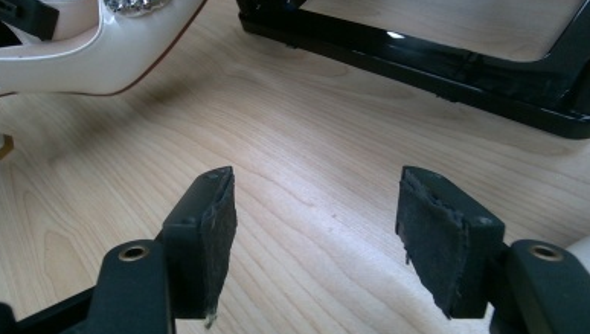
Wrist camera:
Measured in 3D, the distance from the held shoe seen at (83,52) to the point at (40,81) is 0.037 meters.
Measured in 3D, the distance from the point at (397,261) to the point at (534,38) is 0.163 meters.
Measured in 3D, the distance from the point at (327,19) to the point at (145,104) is 0.166 meters.
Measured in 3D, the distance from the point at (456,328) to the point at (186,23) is 0.235 meters.
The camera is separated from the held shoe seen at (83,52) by 0.207 meters.
